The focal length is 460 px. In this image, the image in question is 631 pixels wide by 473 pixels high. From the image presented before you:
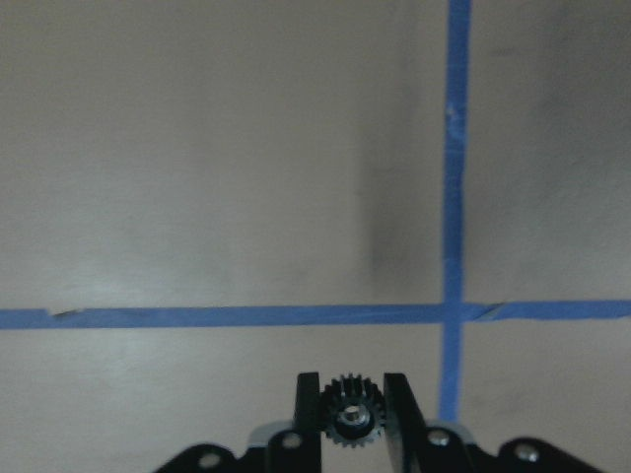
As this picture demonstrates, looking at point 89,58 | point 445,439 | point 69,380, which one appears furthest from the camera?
point 69,380

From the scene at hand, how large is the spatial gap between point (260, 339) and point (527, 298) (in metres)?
0.131

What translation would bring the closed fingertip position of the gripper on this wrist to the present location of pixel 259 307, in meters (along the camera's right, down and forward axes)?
(-0.040, -0.025, 0.057)

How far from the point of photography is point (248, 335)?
21.9 cm

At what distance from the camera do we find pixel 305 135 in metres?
0.202

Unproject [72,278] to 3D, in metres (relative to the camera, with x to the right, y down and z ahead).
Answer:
(-0.115, 0.021, 0.210)

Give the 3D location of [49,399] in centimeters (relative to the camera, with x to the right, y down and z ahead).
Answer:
(-13.3, 8.1, 22.2)

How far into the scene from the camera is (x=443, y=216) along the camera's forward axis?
211mm

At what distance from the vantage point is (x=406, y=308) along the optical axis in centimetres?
21.9

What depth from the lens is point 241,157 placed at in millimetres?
203

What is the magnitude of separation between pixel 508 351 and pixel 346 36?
167 mm

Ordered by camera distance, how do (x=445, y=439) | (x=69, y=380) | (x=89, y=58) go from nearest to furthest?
(x=445, y=439) < (x=89, y=58) < (x=69, y=380)

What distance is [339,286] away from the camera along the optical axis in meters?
0.216

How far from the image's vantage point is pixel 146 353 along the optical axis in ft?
0.718

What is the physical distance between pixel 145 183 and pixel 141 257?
34 millimetres

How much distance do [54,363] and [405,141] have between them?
0.196 m

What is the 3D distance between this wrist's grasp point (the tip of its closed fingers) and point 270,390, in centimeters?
7.7

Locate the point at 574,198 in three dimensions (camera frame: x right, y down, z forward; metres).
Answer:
(0.118, -0.016, 0.212)

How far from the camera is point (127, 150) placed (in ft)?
0.657

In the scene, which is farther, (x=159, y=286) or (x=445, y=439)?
(x=159, y=286)

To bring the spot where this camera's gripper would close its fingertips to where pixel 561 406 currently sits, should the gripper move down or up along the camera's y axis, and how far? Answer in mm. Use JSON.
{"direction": "down", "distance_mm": 29}

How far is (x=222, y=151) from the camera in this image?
0.202 meters

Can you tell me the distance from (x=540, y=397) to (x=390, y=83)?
0.567 ft

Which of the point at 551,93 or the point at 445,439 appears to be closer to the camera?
the point at 445,439

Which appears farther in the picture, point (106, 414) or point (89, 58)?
point (106, 414)

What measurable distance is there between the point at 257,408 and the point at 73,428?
9.2 cm

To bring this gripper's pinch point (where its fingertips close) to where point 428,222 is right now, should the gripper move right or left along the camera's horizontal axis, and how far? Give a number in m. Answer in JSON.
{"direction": "right", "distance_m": 0.039}
